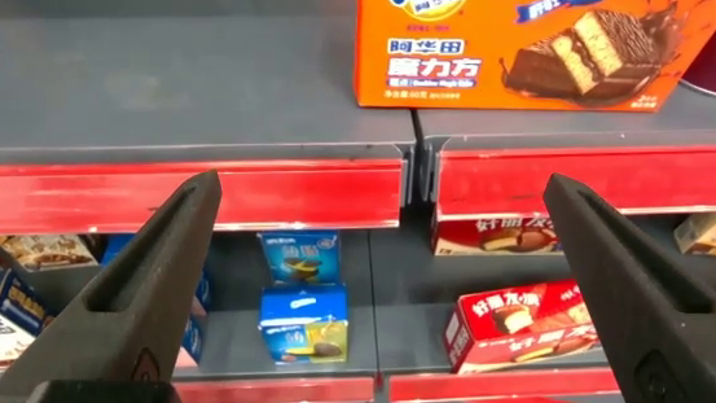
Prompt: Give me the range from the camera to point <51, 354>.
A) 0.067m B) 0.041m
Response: A

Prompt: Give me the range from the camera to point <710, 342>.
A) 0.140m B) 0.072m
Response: B

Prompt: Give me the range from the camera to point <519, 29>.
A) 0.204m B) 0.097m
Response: A

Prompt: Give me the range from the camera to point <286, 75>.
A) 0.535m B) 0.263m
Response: B

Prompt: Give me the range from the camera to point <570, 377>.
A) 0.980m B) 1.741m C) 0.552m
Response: C

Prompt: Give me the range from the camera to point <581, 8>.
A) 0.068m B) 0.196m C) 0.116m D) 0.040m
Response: B

